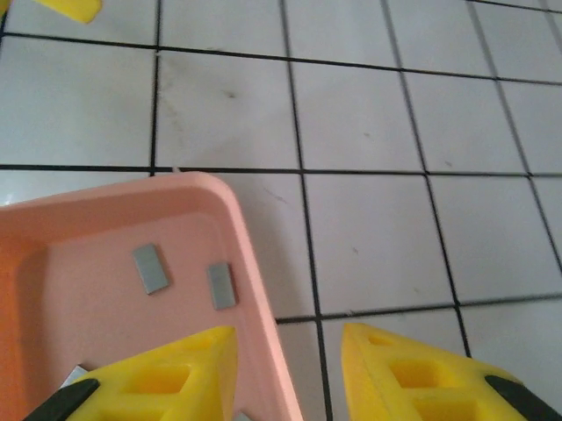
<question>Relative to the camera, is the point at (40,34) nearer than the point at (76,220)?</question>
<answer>No</answer>
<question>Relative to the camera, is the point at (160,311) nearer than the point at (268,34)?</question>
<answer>Yes</answer>
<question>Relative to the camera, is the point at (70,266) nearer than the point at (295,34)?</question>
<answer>Yes</answer>
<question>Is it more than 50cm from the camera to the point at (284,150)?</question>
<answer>No</answer>
